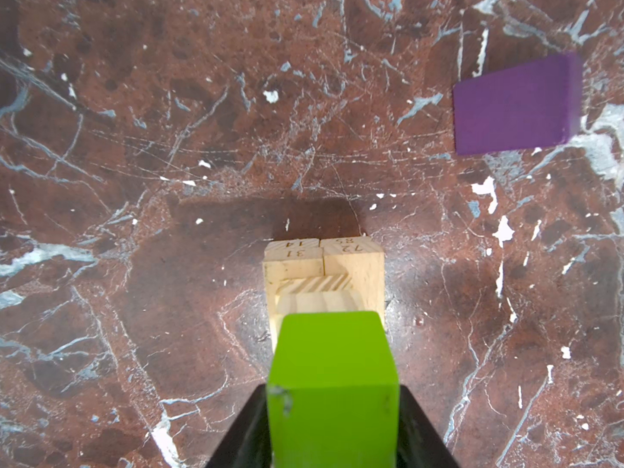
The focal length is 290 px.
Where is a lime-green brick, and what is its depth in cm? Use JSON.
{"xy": [333, 376], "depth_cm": 6.6}
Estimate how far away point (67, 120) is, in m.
0.13
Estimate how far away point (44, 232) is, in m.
0.14
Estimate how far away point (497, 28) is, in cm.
12.4
